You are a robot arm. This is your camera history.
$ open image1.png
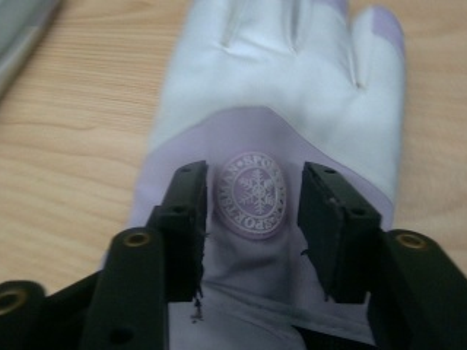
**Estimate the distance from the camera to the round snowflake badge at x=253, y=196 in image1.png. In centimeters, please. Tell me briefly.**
Looks like 9.7 cm.

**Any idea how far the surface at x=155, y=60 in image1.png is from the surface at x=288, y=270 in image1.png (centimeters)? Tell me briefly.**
It's about 14.7 cm.

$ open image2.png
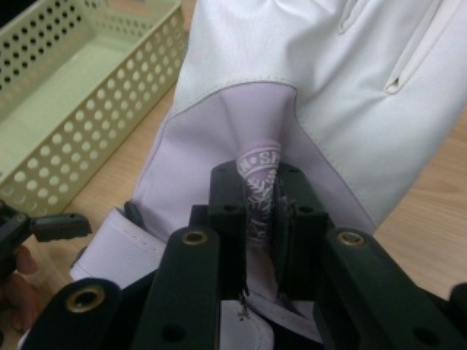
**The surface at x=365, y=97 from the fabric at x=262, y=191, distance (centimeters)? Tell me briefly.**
Looks like 5.0 cm.

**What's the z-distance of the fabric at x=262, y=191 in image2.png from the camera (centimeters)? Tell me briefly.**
Maybe 9.4 cm.

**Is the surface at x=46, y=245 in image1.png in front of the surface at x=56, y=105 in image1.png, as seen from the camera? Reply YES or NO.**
YES.

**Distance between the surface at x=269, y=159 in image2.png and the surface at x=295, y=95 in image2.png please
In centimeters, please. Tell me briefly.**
~2.1 cm

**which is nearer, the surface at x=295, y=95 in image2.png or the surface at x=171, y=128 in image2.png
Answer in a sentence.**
It looks like the surface at x=295, y=95 in image2.png is nearer.

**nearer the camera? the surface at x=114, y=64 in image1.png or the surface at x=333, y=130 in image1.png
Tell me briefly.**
That would be the surface at x=333, y=130 in image1.png.

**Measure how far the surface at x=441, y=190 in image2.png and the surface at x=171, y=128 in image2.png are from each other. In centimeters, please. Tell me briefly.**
Estimated: 24.9 cm.

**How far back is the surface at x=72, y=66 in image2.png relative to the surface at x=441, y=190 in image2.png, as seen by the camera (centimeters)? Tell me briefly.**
18.0 cm farther.

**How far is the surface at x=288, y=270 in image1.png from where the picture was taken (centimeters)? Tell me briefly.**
Depth: 9.4 cm.

